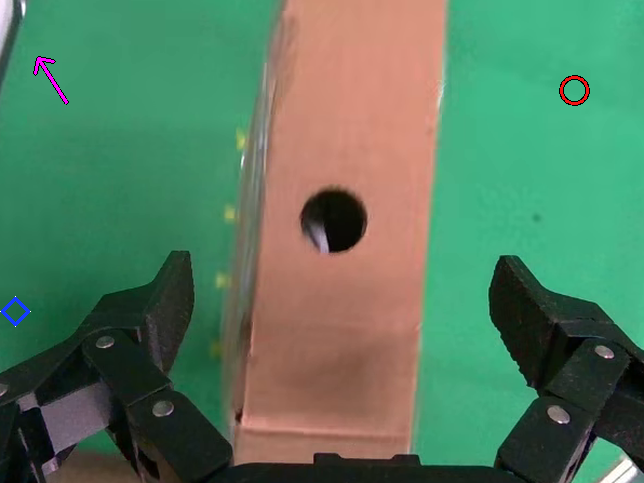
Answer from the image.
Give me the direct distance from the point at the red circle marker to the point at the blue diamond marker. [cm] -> 53 centimeters
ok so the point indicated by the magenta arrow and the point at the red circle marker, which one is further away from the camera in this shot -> the point at the red circle marker
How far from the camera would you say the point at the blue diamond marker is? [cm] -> 35 centimeters
